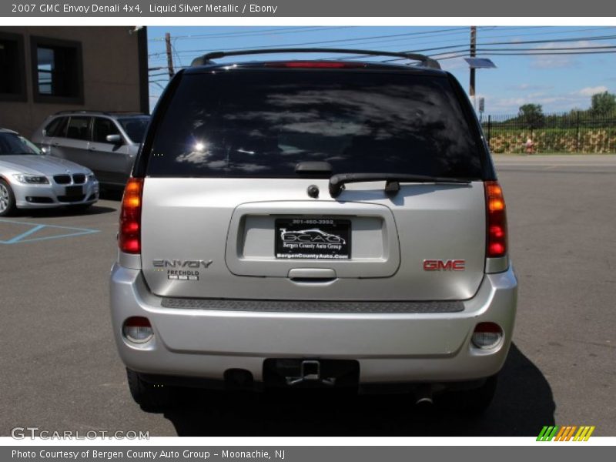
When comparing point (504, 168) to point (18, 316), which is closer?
point (18, 316)

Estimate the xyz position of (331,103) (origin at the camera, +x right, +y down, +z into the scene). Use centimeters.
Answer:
(12, -63, 365)

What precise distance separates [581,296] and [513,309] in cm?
405

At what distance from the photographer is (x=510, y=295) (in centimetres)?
351

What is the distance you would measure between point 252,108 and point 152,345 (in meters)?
1.23

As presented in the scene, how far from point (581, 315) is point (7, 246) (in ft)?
23.3

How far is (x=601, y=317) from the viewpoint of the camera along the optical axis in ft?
20.9

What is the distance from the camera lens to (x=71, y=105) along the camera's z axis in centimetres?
2206

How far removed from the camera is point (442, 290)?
137 inches

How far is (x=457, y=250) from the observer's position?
347cm

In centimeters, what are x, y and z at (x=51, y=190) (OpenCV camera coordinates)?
(-438, -69, 1262)

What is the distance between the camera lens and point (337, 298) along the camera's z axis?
3.46 meters

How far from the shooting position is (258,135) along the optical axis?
355cm

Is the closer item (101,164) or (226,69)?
(226,69)

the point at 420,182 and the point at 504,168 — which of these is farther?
the point at 504,168

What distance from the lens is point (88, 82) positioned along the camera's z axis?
889 inches

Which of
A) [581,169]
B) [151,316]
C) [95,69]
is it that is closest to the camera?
[151,316]

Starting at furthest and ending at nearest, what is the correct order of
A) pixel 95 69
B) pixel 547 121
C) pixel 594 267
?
1. pixel 547 121
2. pixel 95 69
3. pixel 594 267

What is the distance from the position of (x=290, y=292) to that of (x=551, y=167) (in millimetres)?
28330

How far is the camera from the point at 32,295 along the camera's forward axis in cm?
692

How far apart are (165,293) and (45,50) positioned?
20177 mm

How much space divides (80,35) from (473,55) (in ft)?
96.8

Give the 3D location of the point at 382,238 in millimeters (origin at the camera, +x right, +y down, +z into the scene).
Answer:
(348, 34, 3463)
